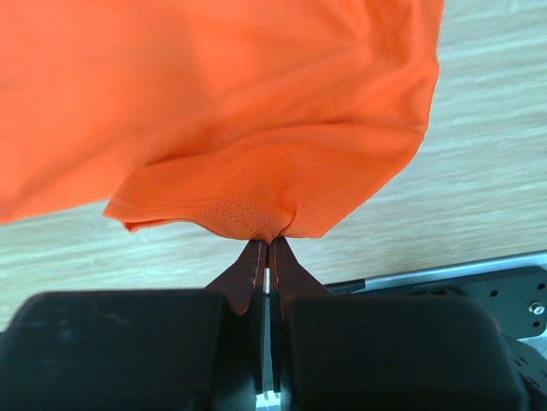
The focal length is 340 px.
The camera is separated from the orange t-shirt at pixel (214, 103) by 232 mm.
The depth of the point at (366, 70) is 222 mm.
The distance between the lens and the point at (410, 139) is 226 mm.
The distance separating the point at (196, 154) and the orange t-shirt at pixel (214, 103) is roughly 39 mm.
